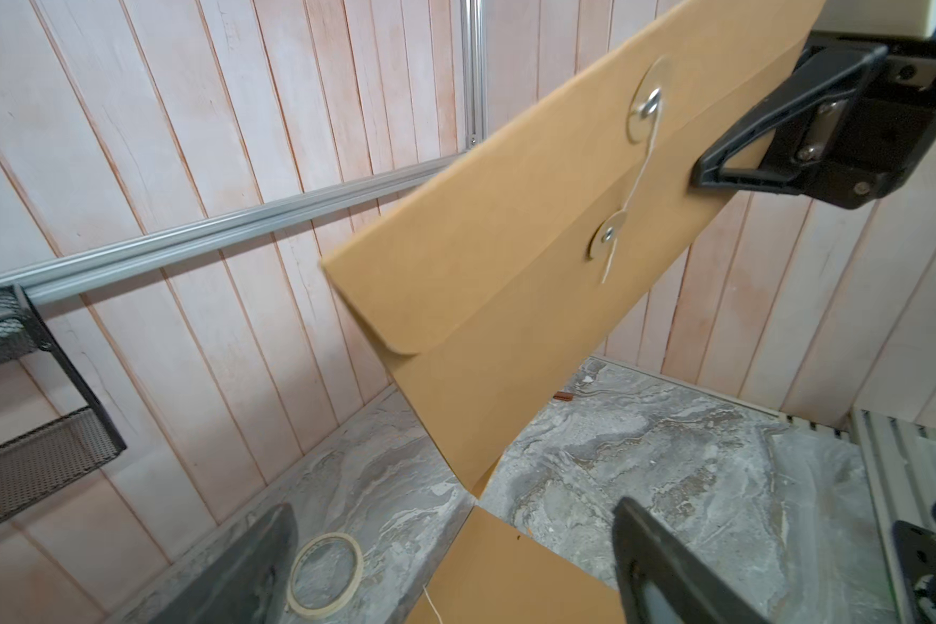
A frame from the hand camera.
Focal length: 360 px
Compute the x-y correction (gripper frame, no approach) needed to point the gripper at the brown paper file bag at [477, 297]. Right: 0.3 in, up: 1.8 in.
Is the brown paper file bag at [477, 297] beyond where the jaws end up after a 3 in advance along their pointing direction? No.
